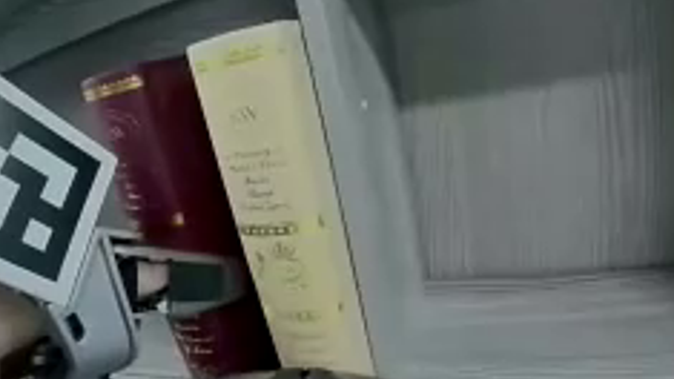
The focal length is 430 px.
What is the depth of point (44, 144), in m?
0.136
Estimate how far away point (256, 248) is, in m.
0.205
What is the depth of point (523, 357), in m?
0.242
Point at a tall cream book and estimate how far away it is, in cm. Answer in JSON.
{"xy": [253, 84], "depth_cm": 17.6}
